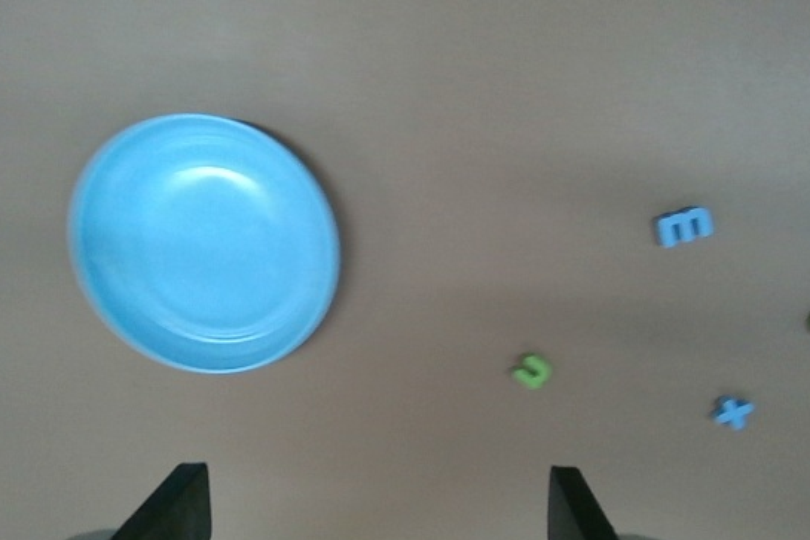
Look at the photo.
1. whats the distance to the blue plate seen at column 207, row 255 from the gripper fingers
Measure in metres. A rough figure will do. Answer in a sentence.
The straight-line distance between the gripper tips and the blue plate is 0.34 m.
